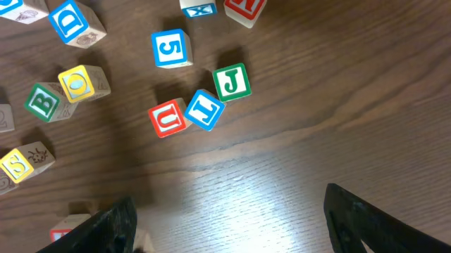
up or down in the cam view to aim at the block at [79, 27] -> up
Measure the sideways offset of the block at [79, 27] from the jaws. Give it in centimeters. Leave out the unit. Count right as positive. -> -13.4
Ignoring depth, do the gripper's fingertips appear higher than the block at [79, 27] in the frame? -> no
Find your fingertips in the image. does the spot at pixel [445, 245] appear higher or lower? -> lower
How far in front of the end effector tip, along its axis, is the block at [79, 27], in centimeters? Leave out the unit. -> 15.5
